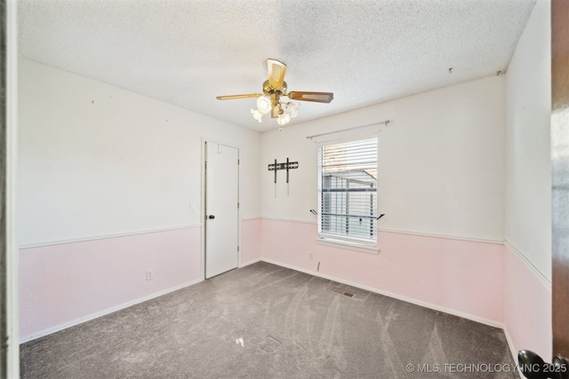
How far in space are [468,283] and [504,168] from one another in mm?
1218

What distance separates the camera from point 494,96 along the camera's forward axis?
2301mm

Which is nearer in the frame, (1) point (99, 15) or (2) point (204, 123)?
(1) point (99, 15)

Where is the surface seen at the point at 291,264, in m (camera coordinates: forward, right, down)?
(3.95, 0.11, 1.28)

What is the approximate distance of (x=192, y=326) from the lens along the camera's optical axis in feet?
7.52

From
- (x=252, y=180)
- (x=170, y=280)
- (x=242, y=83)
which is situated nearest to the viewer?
(x=242, y=83)

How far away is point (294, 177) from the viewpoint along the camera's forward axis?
12.9 ft

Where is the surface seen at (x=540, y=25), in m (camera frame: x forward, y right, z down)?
(1.42, 1.55, -1.00)

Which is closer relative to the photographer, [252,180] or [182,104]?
[182,104]

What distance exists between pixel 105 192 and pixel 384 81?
322 cm

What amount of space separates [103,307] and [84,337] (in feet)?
1.34

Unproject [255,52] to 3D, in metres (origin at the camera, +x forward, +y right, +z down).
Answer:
(1.97, -0.24, -1.15)

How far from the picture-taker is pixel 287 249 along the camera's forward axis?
401 centimetres

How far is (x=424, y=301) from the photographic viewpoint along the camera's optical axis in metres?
2.68

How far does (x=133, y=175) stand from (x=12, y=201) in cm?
273

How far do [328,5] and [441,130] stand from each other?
1901 millimetres

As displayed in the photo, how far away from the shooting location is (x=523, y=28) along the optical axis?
1678mm

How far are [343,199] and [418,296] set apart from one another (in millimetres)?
1483

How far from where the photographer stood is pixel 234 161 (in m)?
3.93

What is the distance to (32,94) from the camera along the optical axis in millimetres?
2098

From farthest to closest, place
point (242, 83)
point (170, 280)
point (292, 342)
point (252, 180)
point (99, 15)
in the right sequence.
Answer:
point (252, 180) → point (170, 280) → point (242, 83) → point (292, 342) → point (99, 15)

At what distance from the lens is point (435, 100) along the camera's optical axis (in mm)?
2643

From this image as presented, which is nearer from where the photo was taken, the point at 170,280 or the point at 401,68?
the point at 401,68
